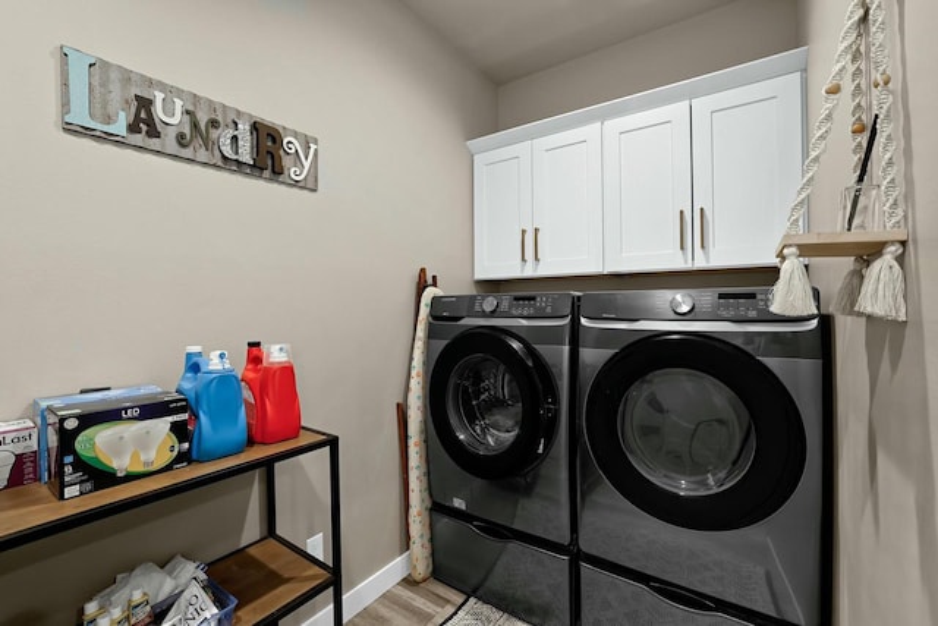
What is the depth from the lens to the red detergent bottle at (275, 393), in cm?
125.2
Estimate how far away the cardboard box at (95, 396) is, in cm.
97.7
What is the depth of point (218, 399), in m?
1.124
